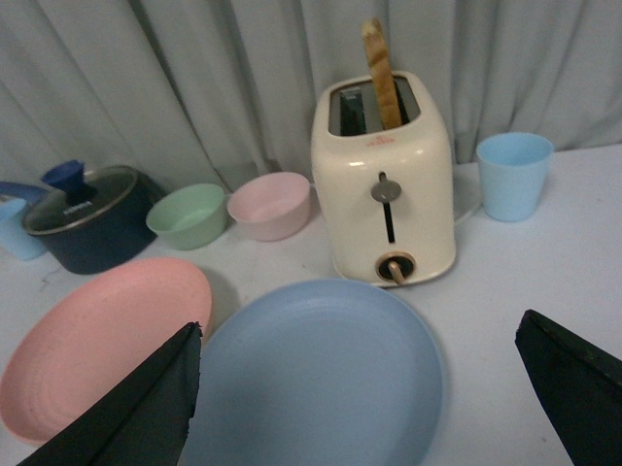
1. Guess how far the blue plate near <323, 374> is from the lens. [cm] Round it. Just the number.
35
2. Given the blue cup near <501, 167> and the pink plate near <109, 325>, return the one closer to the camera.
blue cup
